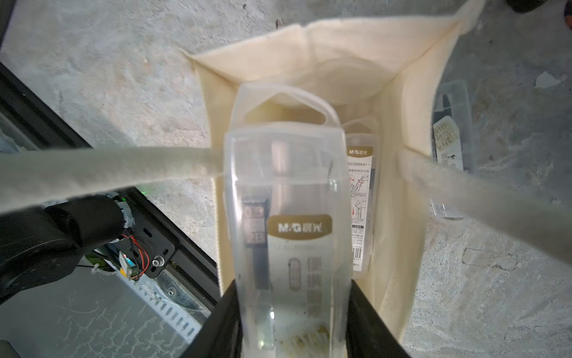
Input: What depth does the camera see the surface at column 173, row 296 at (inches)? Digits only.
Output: 11.8
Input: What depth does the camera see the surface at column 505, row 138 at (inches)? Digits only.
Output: 8.2
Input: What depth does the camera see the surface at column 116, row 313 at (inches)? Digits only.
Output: 12.7
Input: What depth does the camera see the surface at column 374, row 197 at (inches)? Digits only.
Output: 7.2
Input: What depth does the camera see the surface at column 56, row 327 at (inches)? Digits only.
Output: 13.6
